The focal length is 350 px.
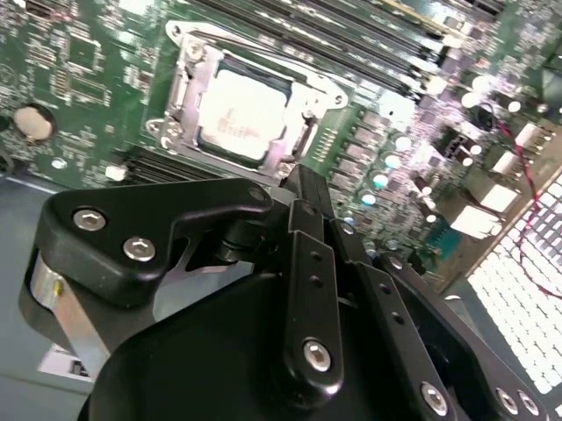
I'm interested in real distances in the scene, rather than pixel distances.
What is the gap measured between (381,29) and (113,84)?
0.149 meters

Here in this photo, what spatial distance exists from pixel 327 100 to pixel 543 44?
116mm

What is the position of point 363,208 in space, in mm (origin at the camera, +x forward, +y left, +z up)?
(235, -56, 0)

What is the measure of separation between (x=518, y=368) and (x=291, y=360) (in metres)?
0.163

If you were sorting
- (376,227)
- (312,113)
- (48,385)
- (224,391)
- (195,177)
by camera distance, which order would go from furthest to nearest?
(376,227) → (195,177) → (312,113) → (48,385) → (224,391)

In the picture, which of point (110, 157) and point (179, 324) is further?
point (110, 157)

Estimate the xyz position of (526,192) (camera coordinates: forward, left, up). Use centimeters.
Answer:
(19.4, -13.9, 0.9)

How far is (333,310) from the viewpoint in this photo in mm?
78

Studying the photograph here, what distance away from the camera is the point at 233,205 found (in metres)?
0.104

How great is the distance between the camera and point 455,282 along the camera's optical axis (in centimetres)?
22.5

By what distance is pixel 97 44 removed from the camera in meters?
0.185

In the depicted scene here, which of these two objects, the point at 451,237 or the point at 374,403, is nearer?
the point at 374,403

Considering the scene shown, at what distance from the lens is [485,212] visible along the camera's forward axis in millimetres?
201

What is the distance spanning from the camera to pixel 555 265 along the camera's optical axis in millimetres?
167

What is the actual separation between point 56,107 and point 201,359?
0.202 m

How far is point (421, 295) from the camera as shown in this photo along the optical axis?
0.363 ft

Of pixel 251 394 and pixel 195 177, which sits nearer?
pixel 251 394

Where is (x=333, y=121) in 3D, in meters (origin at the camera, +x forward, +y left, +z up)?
(0.204, -0.031, 0.051)

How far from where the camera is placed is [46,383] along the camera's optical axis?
0.450ft

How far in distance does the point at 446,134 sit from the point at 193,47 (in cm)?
15.2

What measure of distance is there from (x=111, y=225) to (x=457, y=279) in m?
0.217

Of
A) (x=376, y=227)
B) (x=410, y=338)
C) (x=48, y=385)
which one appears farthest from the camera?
(x=376, y=227)

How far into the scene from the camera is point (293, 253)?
92 mm
